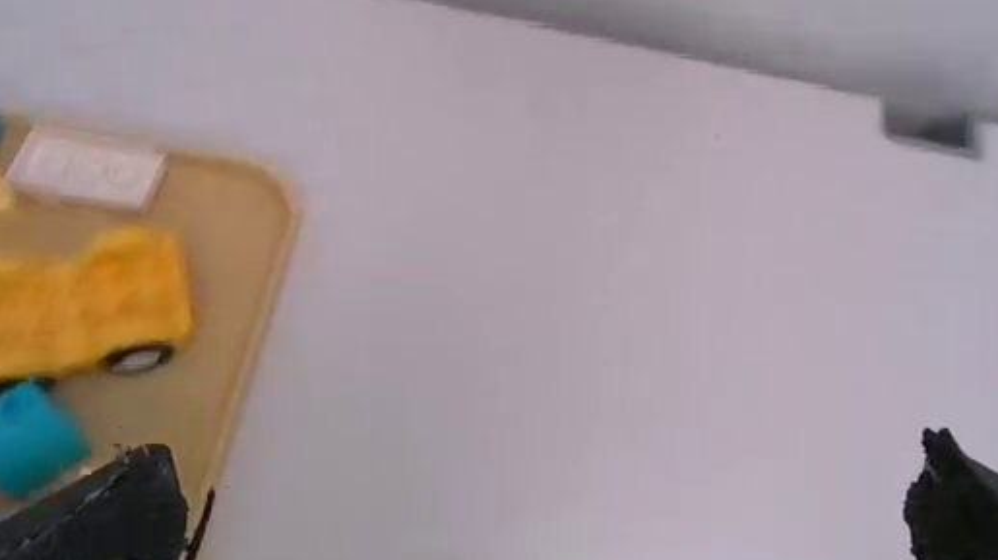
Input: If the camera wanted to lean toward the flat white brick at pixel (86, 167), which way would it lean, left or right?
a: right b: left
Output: b: left
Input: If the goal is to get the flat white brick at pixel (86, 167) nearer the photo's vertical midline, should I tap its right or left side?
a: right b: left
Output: b: left
